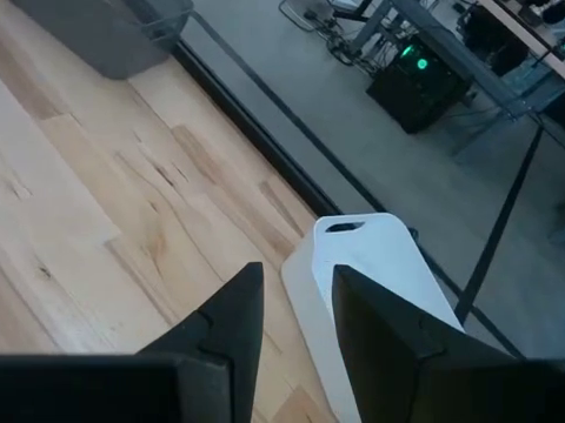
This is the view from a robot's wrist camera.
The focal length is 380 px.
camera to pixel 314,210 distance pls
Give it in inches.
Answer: approximately 20.0 inches
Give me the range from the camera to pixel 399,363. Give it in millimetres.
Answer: approximately 67 millimetres
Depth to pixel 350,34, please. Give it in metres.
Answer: approximately 3.142 metres
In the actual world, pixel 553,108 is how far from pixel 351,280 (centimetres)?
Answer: approximately 469.1 centimetres
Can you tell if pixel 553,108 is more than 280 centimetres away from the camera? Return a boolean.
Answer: true
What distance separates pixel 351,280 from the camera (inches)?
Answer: approximately 3.7 inches
